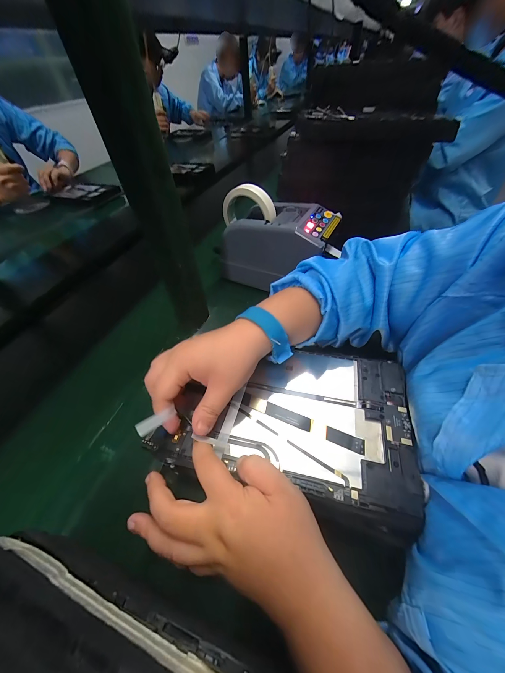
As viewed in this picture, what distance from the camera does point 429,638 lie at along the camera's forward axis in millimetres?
143

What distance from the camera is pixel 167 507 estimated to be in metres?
0.18

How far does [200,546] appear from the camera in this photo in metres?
0.17

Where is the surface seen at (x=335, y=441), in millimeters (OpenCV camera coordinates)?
(76, 95, 222)

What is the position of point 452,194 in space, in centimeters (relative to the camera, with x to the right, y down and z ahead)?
(82.4, -58.4, 100.9)

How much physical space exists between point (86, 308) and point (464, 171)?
1.47m

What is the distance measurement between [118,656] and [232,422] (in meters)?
0.15

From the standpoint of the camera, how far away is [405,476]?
198mm

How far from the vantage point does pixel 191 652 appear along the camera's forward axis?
14.4 centimetres

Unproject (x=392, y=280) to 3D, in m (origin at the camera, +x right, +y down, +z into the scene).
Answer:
(0.142, -0.057, 0.248)

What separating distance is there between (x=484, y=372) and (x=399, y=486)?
0.11 meters

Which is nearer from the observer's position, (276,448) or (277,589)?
(277,589)

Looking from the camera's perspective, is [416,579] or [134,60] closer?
[416,579]

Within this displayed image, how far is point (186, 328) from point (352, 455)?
347 millimetres

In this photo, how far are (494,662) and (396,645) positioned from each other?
0.224 feet

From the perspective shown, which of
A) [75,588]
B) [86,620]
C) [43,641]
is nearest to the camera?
[43,641]

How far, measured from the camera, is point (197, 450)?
0.664ft

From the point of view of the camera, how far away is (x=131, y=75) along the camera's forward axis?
0.690 ft

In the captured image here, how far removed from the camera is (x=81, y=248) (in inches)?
42.33

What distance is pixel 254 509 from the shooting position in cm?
17.1

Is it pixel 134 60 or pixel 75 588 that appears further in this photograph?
pixel 134 60

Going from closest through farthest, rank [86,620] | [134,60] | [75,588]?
[86,620] < [75,588] < [134,60]

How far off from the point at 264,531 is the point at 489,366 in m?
0.19
